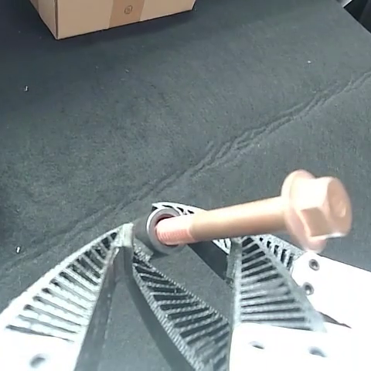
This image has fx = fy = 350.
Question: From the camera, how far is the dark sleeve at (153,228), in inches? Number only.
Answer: 5.0

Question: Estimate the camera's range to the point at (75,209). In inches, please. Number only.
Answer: 10.6

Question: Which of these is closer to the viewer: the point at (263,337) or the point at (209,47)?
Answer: point at (263,337)

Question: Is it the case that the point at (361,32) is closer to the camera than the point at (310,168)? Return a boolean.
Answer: False

